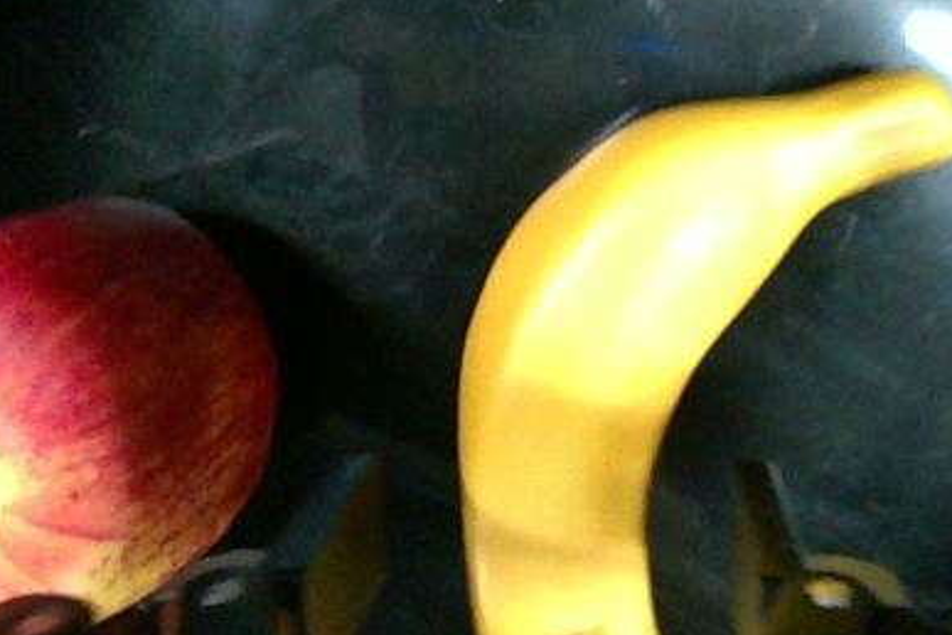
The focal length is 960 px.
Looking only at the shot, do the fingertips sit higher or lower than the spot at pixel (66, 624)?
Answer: Higher.
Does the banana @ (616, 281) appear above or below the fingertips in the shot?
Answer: Above.
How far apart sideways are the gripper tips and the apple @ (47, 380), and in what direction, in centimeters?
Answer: Left by 6.6 centimeters.
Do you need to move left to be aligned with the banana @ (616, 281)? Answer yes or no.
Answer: No.
